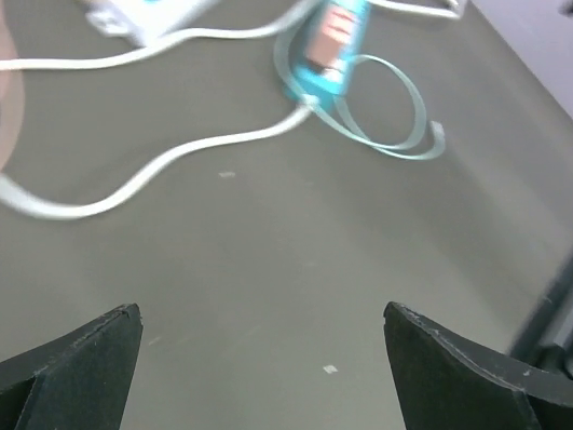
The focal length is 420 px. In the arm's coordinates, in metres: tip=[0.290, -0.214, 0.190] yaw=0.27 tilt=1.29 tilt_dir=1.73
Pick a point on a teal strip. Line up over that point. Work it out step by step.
Teal strip: at (333, 44)
Going straight down, the gripper lands at: (182, 376)
Gap right in the image: about 0.109 m
Gap up in the image: about 0.297 m
Image right, in the arm's axes = (cos(yaw), sin(yaw)) = (cos(0.27), sin(0.27)) = (0.964, 0.267)
Image up, in the arm's axes = (-sin(yaw), cos(yaw)) = (-0.267, 0.964)
Move = gap right * image right + gap up * image up = 0.109 * (0.964, 0.267) + 0.297 * (-0.267, 0.964) = (0.026, 0.315) m
Target = tip + move = (0.290, -0.214) + (0.026, 0.315) = (0.316, 0.101) m
Distance to move = sqrt(0.026^2 + 0.315^2) = 0.316 m
Already lined up (within 0.02 m)? 0.316 >= 0.02, so no
